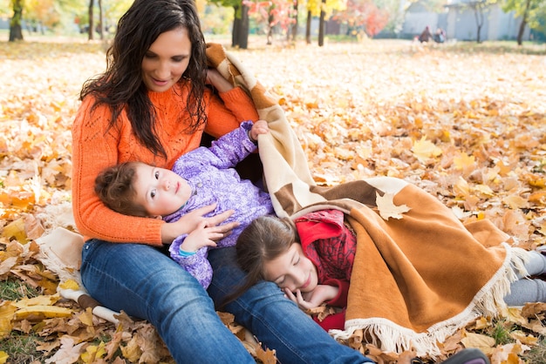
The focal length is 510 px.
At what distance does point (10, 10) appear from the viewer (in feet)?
72.8

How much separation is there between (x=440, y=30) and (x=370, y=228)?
33367mm

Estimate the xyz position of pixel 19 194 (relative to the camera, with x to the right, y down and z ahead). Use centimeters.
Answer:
(-175, 9, 353)

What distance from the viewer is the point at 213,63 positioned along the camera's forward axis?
9.34 feet

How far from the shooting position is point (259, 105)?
2.88m

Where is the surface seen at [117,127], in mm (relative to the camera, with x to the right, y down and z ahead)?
(-734, -257, 2416)

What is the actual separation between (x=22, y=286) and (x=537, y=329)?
96.3 inches

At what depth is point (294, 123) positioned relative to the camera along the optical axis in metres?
5.64

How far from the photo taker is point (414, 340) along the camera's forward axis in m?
2.10

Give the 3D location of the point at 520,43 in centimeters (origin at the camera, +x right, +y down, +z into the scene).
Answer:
(1177, -658, 2438)

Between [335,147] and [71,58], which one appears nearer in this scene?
[335,147]

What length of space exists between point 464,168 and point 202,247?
2514 mm

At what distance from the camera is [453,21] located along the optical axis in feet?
158

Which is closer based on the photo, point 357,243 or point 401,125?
point 357,243

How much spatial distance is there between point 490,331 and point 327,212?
2.87 feet

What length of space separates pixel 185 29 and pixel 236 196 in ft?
2.80

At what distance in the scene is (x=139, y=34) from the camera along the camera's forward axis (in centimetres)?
231

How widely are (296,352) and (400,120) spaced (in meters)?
4.40

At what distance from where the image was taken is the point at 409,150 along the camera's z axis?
475 centimetres

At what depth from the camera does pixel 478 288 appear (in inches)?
87.2

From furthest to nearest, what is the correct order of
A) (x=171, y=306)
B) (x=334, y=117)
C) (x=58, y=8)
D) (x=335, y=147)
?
(x=58, y=8)
(x=334, y=117)
(x=335, y=147)
(x=171, y=306)

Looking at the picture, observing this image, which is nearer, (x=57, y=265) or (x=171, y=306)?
(x=171, y=306)

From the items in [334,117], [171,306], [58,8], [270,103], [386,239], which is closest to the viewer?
[171,306]
